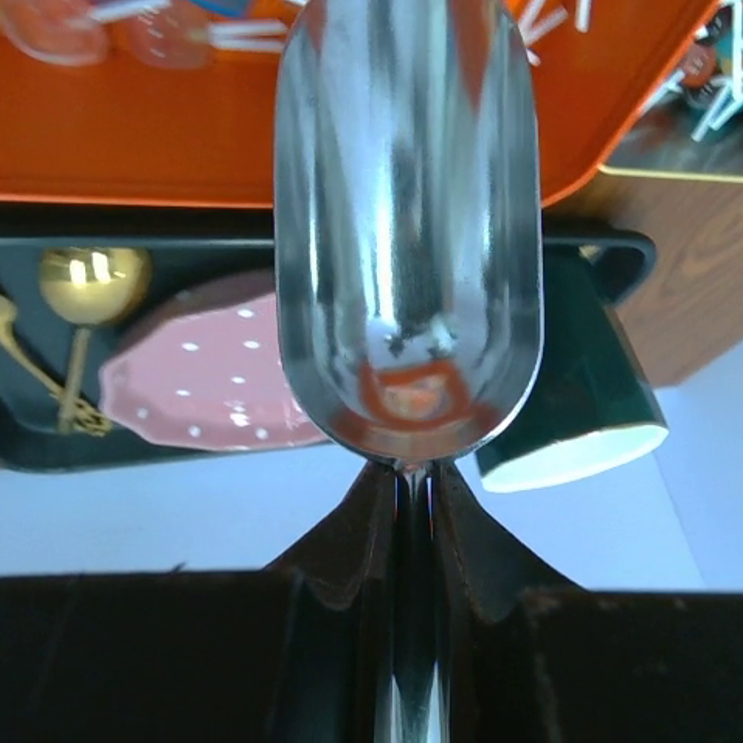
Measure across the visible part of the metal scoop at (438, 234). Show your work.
True size ≈ 5.1 cm
Endpoints: (276, 234), (539, 234)
Apparent size = 539 - 276 = 263 px
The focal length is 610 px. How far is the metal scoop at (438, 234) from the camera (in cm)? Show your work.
Depth = focal length · true size / apparent size = 610 · 5.1 / 263 = 11.8 cm
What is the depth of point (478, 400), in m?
0.12
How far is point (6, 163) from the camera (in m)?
0.14
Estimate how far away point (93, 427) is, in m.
0.38
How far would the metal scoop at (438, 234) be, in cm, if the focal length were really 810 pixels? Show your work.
Depth = focal length · true size / apparent size = 810 · 5.1 / 263 = 15.7 cm
